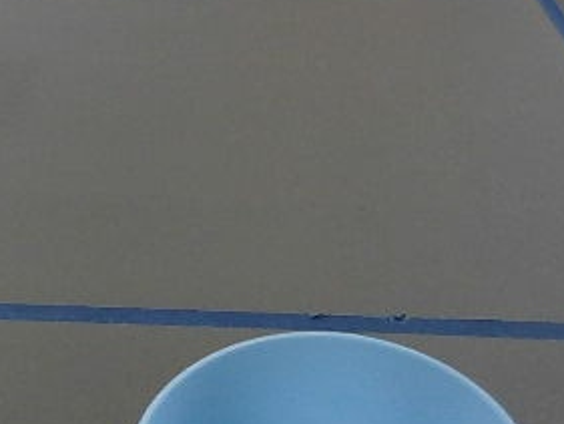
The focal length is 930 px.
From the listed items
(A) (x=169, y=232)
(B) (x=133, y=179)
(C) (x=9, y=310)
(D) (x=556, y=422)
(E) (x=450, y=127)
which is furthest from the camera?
(E) (x=450, y=127)

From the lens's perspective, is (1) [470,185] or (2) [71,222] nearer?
(2) [71,222]

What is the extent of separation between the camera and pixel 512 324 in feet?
1.161

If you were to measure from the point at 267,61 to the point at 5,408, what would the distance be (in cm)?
30.7

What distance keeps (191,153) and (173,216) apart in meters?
0.057

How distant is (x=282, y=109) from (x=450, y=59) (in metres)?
0.122

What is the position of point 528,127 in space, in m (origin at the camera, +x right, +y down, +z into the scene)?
(0.125, -0.042, 0.491)

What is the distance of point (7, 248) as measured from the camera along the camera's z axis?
383 mm

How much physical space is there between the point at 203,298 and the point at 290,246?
0.051 metres

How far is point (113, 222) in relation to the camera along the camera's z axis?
0.403 meters

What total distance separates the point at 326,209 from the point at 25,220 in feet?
0.435

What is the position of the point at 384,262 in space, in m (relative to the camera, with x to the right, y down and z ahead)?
(0.041, 0.021, 0.385)

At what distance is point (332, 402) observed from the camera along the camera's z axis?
214 mm

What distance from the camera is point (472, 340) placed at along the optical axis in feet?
1.130

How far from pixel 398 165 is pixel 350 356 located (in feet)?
0.829

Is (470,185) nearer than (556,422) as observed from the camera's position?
No

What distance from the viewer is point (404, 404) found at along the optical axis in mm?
209

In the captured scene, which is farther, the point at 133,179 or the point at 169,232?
the point at 133,179

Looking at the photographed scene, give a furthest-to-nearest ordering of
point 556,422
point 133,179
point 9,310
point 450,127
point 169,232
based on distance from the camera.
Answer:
point 450,127 > point 133,179 > point 169,232 > point 9,310 > point 556,422

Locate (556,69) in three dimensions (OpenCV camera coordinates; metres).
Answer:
(0.156, -0.081, 0.554)

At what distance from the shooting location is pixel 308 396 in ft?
0.702

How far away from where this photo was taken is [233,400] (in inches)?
8.18

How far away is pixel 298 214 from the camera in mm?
413
